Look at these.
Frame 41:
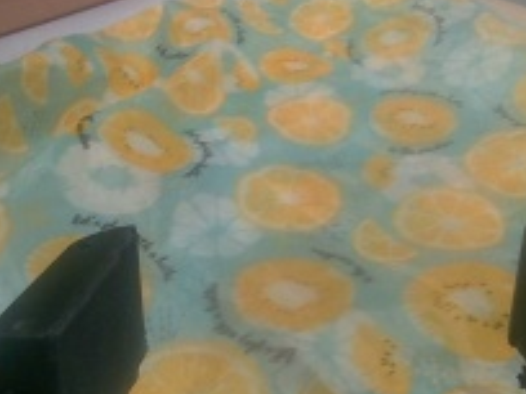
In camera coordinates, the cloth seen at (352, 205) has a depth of 26.4 centimeters.
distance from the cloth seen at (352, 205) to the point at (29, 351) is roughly 21.1 centimeters
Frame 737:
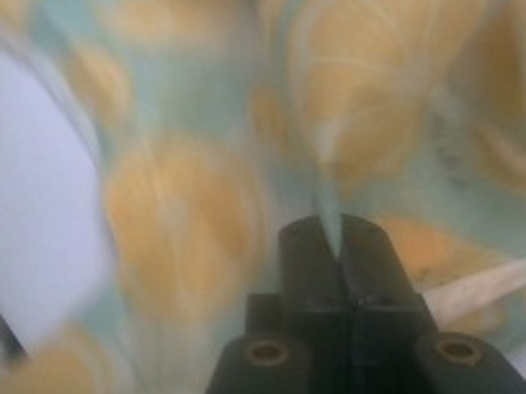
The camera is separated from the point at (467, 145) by 12.7 centimeters.
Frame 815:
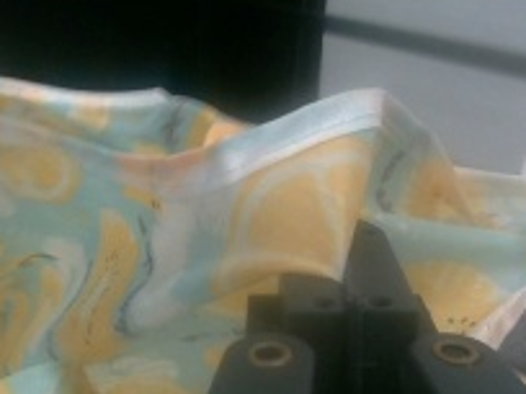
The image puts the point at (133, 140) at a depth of 16.8 centimeters.
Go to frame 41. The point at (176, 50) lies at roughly 37.5 centimeters from the camera.
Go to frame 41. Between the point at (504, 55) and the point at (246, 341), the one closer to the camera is the point at (246, 341).
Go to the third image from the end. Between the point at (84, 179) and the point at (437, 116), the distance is 19.1 centimeters.
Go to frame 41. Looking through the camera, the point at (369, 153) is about 29.3 centimeters away.
